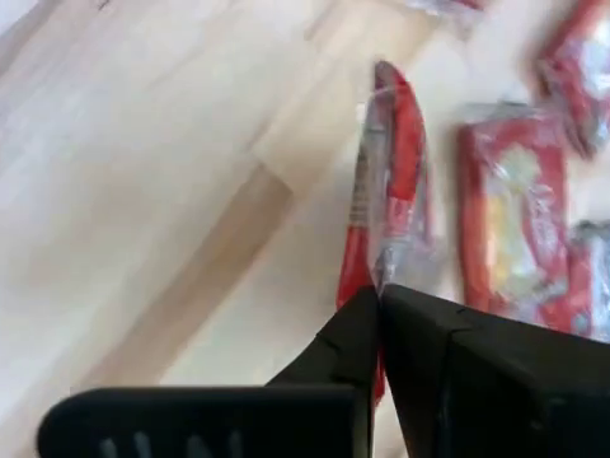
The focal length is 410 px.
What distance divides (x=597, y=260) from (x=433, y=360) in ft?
1.21

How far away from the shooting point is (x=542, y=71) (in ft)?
0.99

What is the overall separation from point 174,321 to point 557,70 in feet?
1.07

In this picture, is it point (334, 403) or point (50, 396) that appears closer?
point (334, 403)

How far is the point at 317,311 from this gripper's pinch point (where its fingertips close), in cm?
12.6

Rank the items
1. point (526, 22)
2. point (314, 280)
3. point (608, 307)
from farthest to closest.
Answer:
point (608, 307) → point (526, 22) → point (314, 280)

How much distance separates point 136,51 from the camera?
17.9 cm

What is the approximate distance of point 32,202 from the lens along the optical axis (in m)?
0.17

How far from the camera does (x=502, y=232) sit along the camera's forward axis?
277mm

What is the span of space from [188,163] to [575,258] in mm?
319

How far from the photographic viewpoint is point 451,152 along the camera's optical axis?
267mm

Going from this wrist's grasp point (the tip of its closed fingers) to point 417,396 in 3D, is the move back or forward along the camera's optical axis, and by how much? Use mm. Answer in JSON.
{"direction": "back", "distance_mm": 50}

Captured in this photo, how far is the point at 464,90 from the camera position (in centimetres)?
26.7

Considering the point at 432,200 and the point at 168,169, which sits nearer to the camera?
the point at 168,169

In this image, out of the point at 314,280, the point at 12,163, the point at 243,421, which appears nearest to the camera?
the point at 243,421

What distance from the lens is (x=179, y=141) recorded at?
190mm

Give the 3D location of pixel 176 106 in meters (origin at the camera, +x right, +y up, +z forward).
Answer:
(-0.057, 0.055, 0.188)

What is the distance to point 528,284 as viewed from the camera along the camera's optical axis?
0.30m

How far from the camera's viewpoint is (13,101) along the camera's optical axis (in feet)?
0.53

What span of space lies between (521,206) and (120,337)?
26.5 cm

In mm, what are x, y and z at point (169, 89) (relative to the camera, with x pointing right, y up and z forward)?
(-59, 61, 187)

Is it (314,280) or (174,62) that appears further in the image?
(314,280)

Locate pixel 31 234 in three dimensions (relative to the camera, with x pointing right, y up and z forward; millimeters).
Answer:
(-107, -2, 169)

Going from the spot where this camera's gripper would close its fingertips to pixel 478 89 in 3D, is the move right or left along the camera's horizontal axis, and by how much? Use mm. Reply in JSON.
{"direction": "right", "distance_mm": 100}

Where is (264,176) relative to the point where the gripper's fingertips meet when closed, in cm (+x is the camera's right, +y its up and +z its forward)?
(-3.9, 4.7, 10.2)

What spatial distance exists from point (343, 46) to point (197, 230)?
0.13m

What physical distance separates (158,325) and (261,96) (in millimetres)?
119
